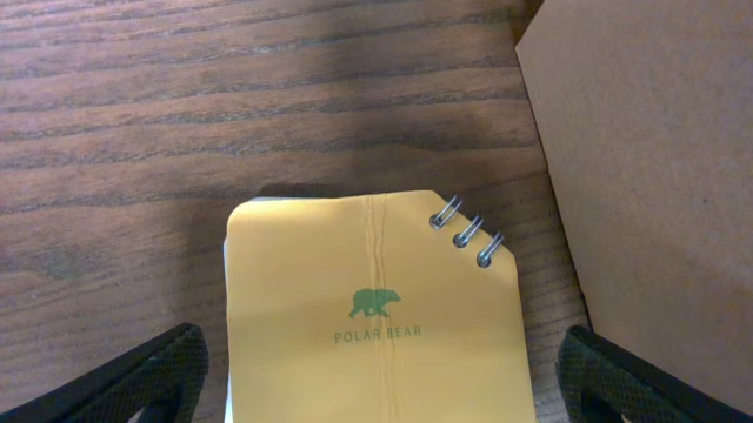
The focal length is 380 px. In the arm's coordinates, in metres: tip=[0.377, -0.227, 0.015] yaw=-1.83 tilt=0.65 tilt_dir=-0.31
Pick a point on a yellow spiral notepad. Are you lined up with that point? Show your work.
Yellow spiral notepad: pixel (371, 317)
Spot straight below the gripper: (374, 343)
Offset right in the image ≈ -0.001 m
Offset up in the image ≈ 0.007 m
Image right, in the arm's axes = (cos(yaw), sin(yaw)) = (cos(-1.83), sin(-1.83)) = (-0.256, -0.967)
Image up, in the arm's axes = (-sin(yaw), cos(yaw)) = (0.967, -0.256)
Move = offset right × image right + offset up × image up = -0.001 × (-0.256, -0.967) + 0.007 × (0.967, -0.256) = (0.007, -0.001) m
Goal = tip + move = (0.377, -0.227) + (0.007, -0.001) = (0.384, -0.228) m
Distance to move = √(0.007² + (-0.001)²) = 0.007 m
Lined up (within 0.02 m)? 0.007 < 0.02, so yes
